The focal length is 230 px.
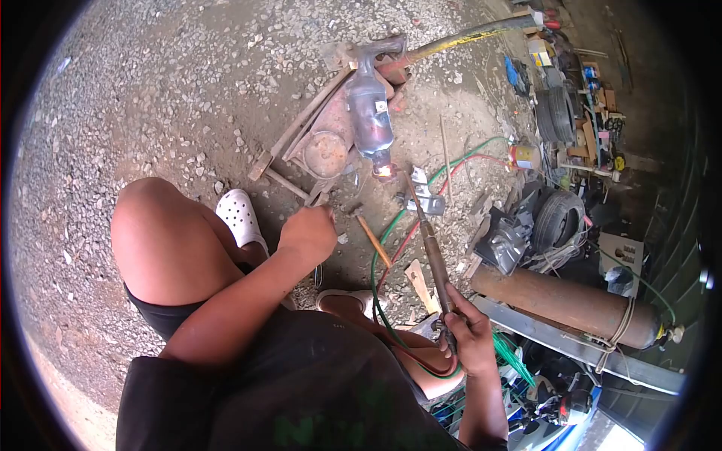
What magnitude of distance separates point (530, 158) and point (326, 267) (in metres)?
1.476

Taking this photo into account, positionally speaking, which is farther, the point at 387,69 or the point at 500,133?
the point at 500,133

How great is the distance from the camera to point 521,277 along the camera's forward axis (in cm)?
98.8

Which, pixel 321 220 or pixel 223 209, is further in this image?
pixel 223 209

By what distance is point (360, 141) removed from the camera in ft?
1.795

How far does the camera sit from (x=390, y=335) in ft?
1.970

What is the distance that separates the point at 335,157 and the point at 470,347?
500 mm

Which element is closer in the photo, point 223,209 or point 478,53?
point 223,209

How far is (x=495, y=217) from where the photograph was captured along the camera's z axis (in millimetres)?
1183

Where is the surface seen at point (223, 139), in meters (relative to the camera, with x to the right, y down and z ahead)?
(-0.407, -0.261, 0.550)

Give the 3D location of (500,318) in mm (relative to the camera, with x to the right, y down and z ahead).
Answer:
(824, 542, 1134)

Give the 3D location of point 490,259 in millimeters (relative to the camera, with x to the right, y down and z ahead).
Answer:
(681, 164, 1100)

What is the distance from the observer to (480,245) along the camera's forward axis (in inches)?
44.74

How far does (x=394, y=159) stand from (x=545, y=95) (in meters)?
2.109

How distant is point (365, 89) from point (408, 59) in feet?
0.748

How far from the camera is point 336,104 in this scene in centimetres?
54.8

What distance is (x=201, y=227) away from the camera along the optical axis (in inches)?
10.03

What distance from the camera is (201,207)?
0.920 feet

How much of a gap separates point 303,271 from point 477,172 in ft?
3.933

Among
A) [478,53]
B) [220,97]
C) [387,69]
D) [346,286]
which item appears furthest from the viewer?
[478,53]

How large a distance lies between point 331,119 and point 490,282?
3.928 feet

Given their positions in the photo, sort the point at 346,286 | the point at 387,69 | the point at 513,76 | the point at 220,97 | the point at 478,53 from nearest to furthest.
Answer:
the point at 220,97, the point at 387,69, the point at 346,286, the point at 478,53, the point at 513,76

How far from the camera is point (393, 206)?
90.4cm
